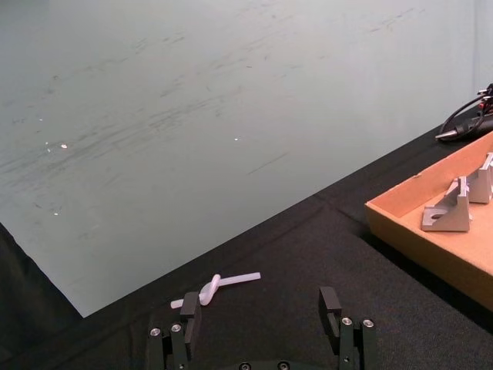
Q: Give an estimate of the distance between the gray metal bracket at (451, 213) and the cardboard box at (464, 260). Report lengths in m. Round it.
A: 0.08 m.
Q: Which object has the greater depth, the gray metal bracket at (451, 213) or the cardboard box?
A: The gray metal bracket.
